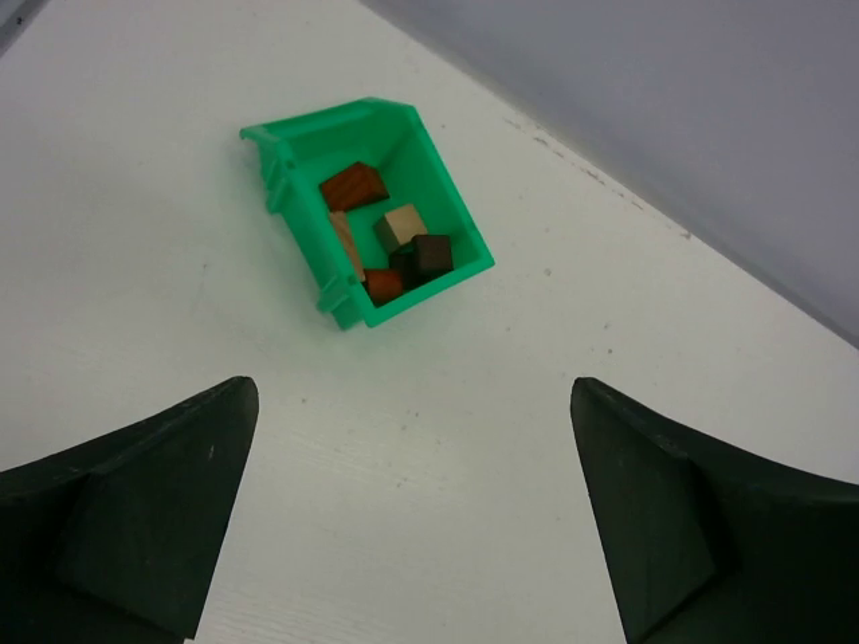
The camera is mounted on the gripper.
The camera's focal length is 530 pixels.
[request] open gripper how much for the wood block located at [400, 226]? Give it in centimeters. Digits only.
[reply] 4.0
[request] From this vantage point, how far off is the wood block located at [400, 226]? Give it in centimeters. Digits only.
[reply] 44.5
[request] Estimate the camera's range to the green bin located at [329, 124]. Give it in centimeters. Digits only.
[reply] 41.5
